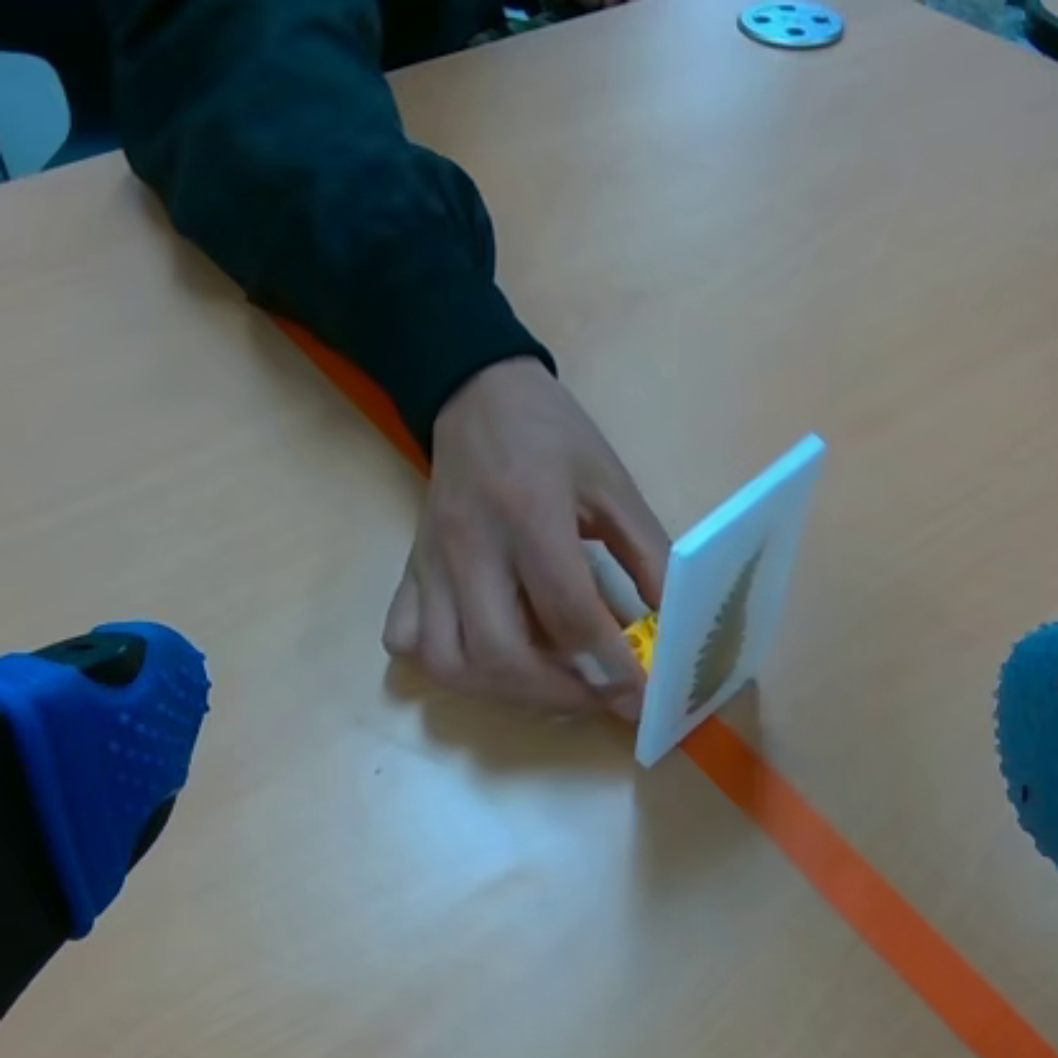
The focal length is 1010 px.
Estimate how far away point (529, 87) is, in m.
0.622
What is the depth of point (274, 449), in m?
0.423
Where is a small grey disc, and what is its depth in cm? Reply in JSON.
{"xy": [783, 29], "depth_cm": 68.5}
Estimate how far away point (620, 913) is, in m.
0.306
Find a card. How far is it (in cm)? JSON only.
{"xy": [722, 613], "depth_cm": 29.4}
